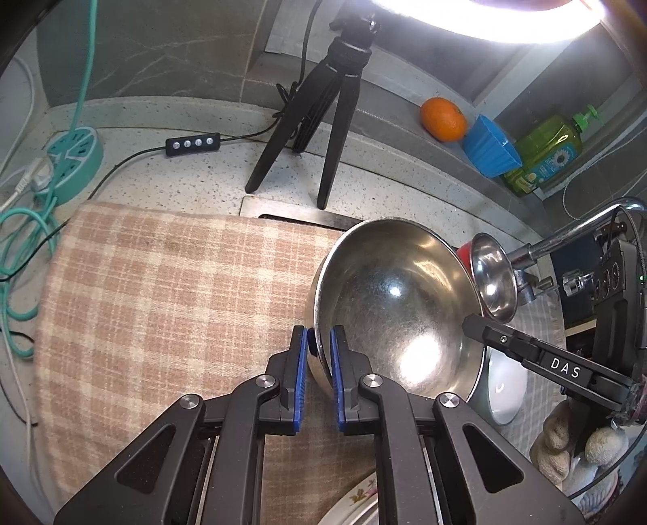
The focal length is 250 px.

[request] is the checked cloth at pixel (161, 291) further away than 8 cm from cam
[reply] yes
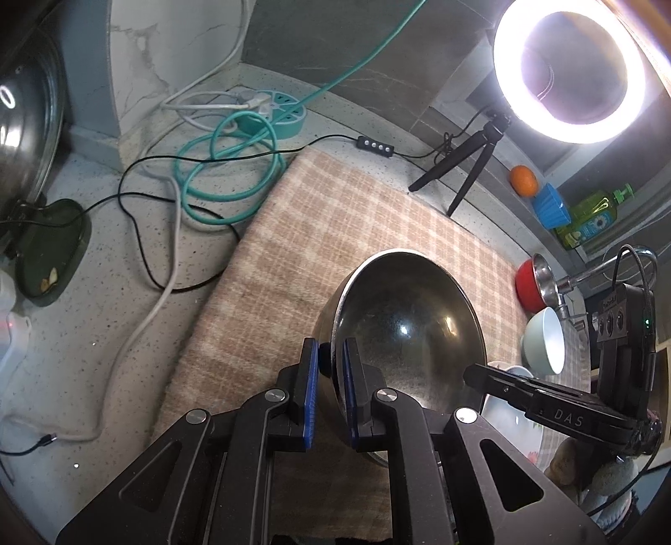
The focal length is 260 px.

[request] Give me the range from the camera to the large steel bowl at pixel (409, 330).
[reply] 18.9 cm
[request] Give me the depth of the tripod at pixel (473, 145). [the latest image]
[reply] 30.8 cm
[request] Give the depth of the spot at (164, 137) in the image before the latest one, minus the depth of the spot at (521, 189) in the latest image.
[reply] -17.0 cm
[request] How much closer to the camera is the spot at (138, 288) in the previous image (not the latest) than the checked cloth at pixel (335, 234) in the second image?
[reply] 11.4 cm
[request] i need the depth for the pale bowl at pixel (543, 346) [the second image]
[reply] 26.4 cm
